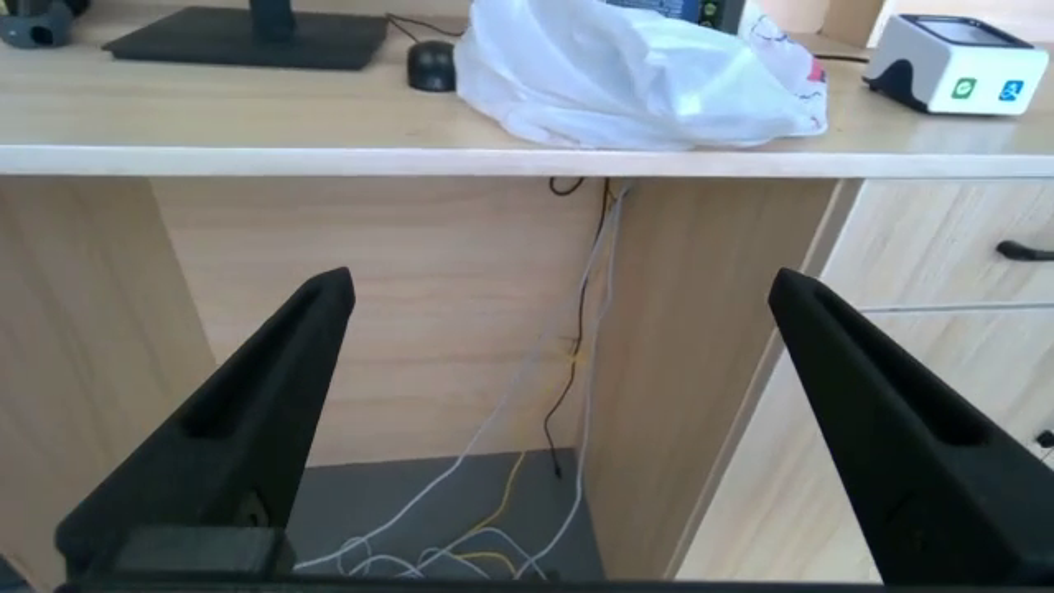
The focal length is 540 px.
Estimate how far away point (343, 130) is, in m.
0.371
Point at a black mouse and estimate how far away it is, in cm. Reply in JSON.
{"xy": [430, 60], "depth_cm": 44.5}
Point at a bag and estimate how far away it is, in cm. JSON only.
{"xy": [595, 74], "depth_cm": 33.0}
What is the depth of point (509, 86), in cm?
37.5
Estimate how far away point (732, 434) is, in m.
0.597
